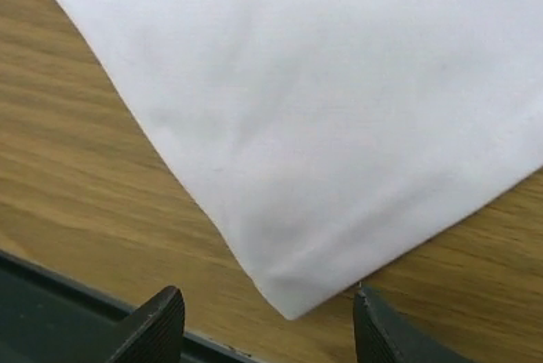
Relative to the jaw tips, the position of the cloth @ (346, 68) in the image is higher.
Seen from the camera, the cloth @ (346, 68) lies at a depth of 15 cm.
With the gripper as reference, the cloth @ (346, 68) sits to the right.
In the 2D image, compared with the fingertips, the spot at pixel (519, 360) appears lower.
